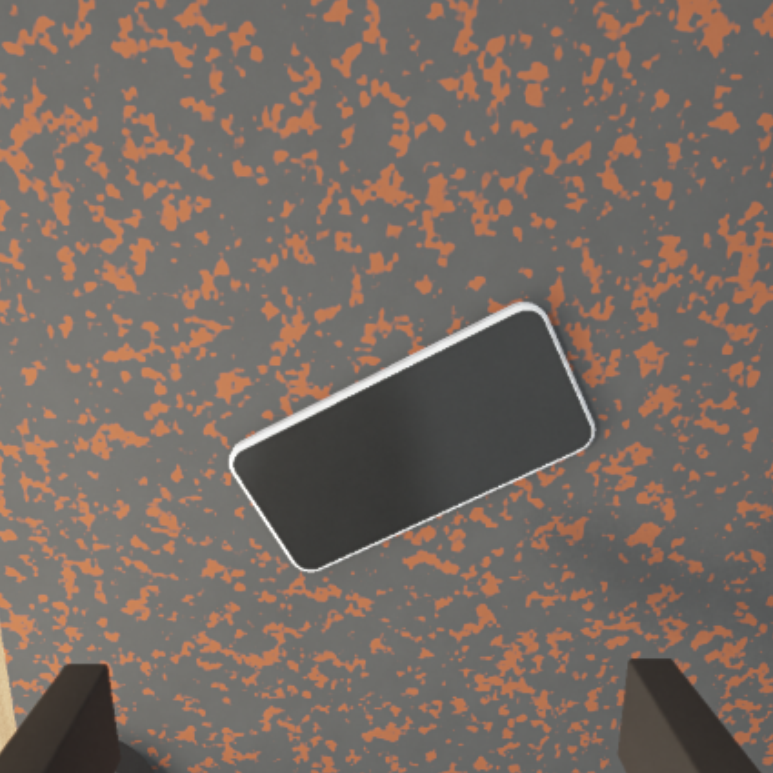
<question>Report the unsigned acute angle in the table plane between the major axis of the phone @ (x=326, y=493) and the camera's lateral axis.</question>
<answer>around 27°</answer>
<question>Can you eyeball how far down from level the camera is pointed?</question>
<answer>around 71°</answer>
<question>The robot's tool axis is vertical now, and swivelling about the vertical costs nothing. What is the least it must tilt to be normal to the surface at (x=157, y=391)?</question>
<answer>around 0°</answer>
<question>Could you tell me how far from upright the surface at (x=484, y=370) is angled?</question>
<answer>around 90°</answer>
